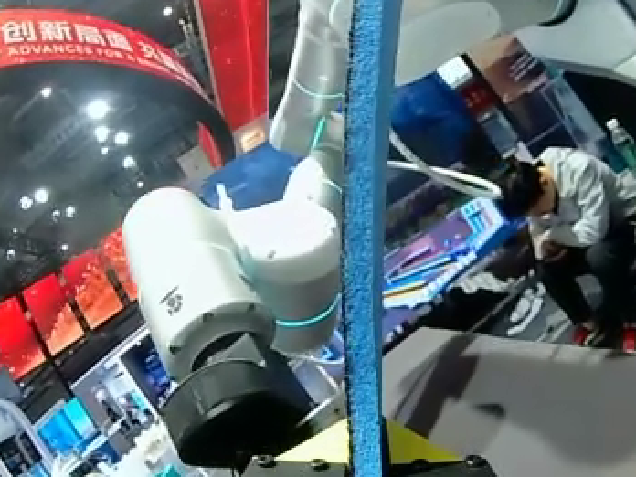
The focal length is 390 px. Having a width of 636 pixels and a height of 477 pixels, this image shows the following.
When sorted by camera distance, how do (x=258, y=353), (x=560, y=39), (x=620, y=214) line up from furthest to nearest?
(x=620, y=214)
(x=560, y=39)
(x=258, y=353)

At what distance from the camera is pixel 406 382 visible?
2.208ft

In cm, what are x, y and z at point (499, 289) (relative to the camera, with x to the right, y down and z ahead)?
(145.1, 39.6, 284.6)

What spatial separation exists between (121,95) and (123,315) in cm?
361.0

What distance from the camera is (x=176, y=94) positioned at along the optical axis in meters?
5.083

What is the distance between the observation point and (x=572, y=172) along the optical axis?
1.185 metres

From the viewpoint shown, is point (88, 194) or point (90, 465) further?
point (88, 194)

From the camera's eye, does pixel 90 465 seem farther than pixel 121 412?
No

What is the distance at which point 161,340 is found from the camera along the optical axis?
0.847 feet

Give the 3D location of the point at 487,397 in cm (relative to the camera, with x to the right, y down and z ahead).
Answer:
(21.7, 20.7, 43.9)

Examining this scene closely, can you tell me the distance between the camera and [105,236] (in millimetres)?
6349

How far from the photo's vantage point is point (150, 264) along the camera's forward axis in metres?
0.294

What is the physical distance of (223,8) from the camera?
433.5 centimetres

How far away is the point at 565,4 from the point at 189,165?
271.92 inches

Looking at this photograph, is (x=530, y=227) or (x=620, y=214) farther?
(x=530, y=227)

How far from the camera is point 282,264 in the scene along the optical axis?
0.357 metres

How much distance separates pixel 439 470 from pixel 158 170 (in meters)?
7.069

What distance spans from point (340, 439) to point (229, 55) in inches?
231.44

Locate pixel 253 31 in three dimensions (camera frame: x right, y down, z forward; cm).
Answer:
(-102.9, -294.5, 494.1)

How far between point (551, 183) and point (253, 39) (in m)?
5.023

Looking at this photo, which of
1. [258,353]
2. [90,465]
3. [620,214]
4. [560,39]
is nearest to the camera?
[258,353]

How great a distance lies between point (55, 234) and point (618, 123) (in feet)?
23.931

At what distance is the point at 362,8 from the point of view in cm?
6.9
